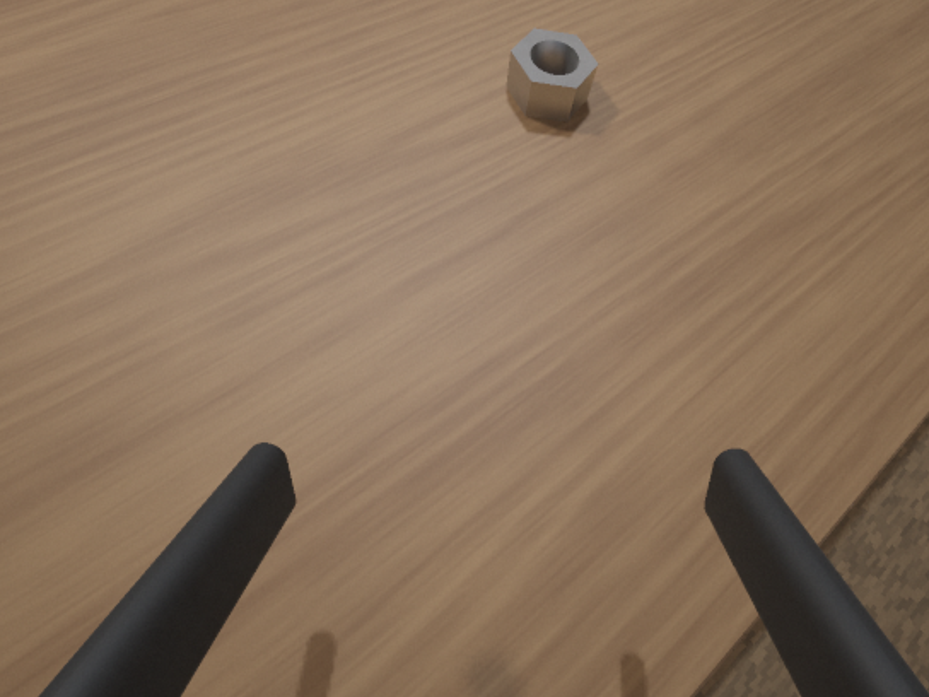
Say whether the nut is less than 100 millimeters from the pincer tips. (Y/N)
N
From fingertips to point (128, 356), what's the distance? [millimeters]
Approx. 158 millimeters
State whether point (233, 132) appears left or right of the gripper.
Left
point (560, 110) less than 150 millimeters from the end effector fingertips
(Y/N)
N
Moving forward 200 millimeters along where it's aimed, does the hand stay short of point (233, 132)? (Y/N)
N
